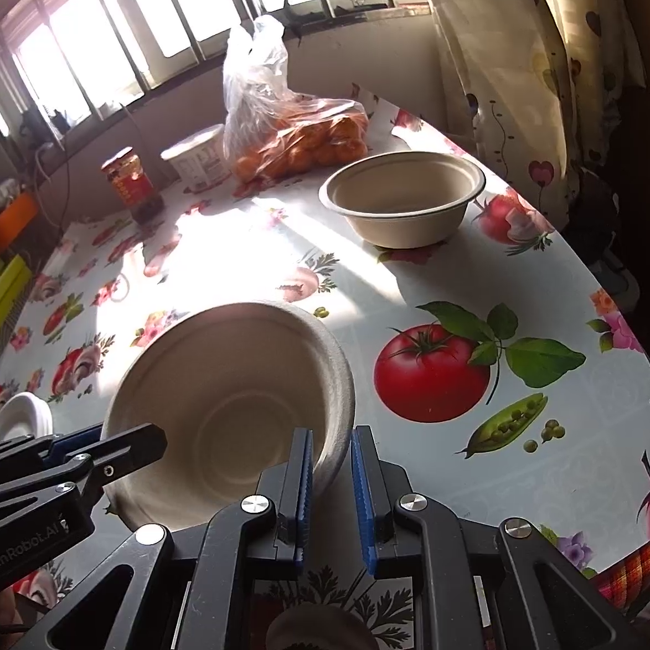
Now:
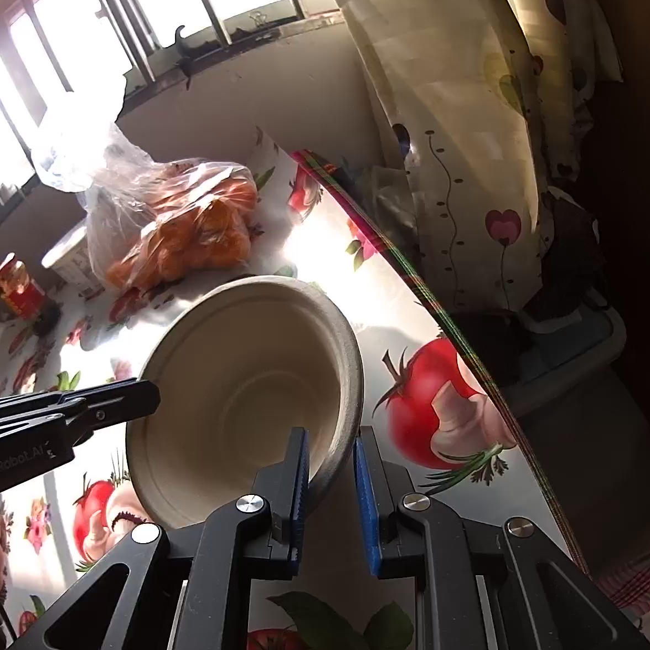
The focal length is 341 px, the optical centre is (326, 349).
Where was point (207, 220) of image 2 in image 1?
[339, 129]
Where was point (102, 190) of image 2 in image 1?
[246, 99]
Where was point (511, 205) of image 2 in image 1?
[547, 158]
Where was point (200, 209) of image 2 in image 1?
[334, 121]
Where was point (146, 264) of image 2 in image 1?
[281, 155]
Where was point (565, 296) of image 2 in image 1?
[588, 248]
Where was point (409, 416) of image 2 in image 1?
[493, 224]
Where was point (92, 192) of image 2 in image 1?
[238, 98]
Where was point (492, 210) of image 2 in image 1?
[533, 160]
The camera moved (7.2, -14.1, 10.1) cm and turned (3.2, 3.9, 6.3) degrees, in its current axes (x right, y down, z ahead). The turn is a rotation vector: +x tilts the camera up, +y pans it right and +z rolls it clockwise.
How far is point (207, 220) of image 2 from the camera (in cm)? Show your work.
Same point in image 1: (339, 129)
Lens distortion: too large to triangulate
Depth by eye ≈ 28.8 cm
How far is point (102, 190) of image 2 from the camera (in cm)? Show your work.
Same point in image 1: (246, 99)
Lens distortion: too large to triangulate
Depth by eye ≈ 28.6 cm
